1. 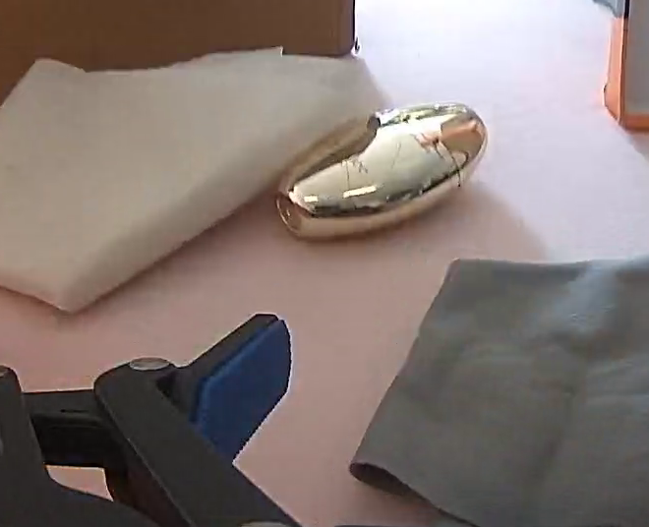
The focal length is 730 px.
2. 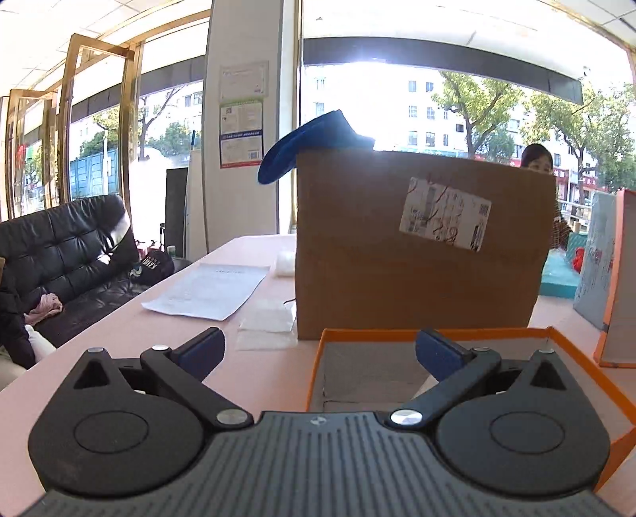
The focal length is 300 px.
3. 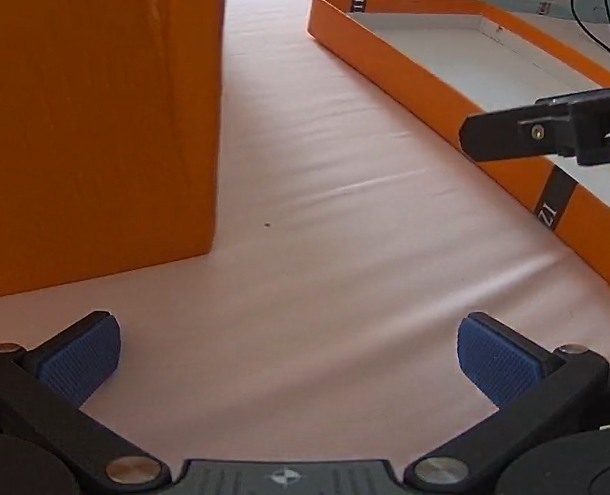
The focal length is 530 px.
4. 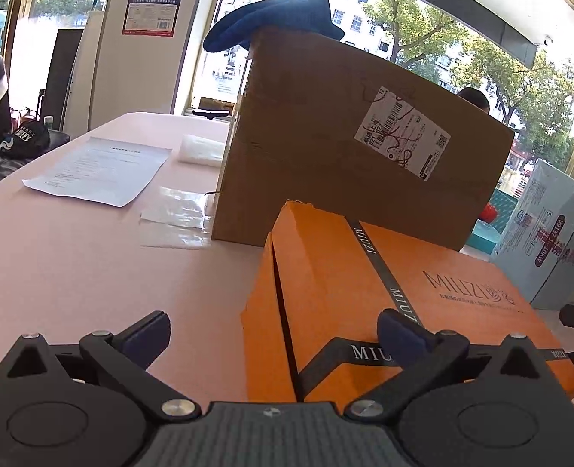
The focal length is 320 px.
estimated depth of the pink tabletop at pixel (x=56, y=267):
11.7 inches
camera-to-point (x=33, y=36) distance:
58.5 inches
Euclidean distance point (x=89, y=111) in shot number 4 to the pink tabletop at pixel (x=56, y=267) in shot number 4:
63.5 inches
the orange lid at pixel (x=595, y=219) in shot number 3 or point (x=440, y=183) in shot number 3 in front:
The orange lid at pixel (x=595, y=219) in shot number 3
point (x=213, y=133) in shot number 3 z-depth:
6.7 inches
